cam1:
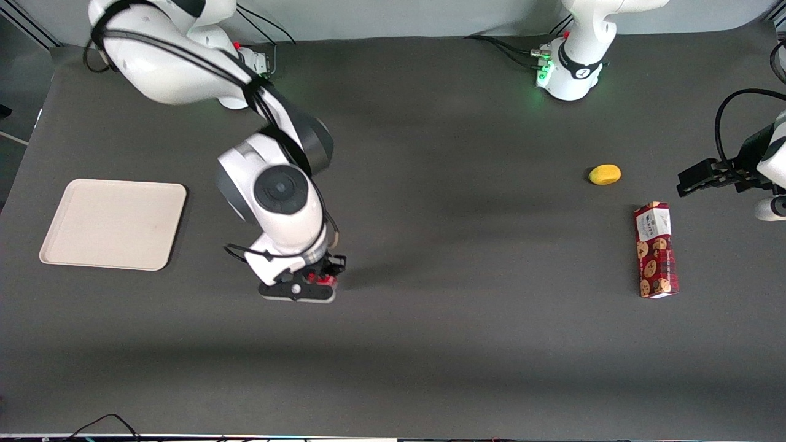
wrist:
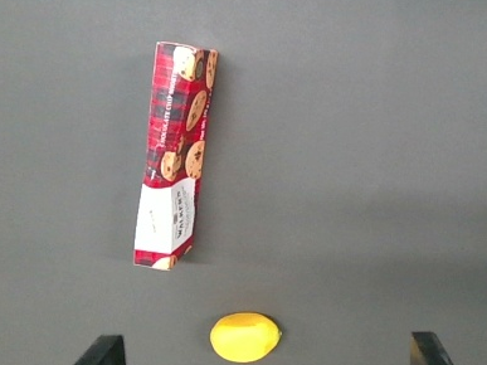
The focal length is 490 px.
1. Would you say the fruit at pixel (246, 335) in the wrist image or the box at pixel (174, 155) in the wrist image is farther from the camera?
the fruit
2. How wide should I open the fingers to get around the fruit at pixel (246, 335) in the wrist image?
58 mm
